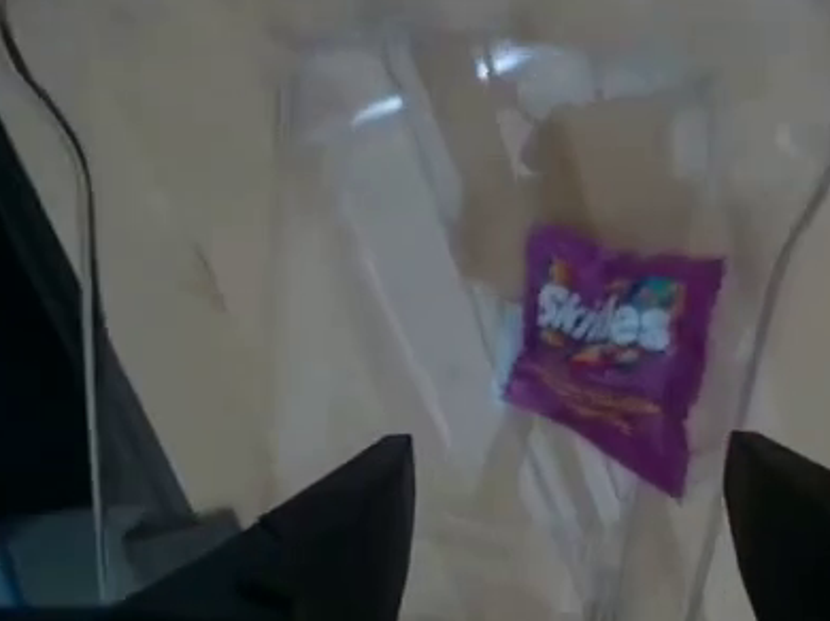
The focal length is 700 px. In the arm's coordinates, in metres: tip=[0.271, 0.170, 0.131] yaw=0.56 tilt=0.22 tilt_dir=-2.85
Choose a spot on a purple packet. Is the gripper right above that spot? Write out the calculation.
Purple packet: pixel (607, 368)
Spot straight below the gripper: (604, 281)
Offset right in the picture ≈ 0.003 m
Offset up in the picture ≈ -0.028 m
Picture right, in the arm's axes = (cos(yaw), sin(yaw)) = (cos(0.56), sin(0.56)) = (0.847, 0.531)
Picture up, in the arm's axes = (-sin(yaw), cos(yaw)) = (-0.531, 0.847)
Move = offset right × picture right + offset up × picture up = 0.003 × (0.847, 0.531) + (-0.028) × (-0.531, 0.847) = (0.017, -0.022) m
Goal = tip + move = (0.271, 0.170) + (0.017, -0.022) = (0.288, 0.148) m
Length of the move = √(0.017² + (-0.022)²) = 0.028 m
Lined up (within 0.02 m)? 0.028 ≥ 0.02, so no
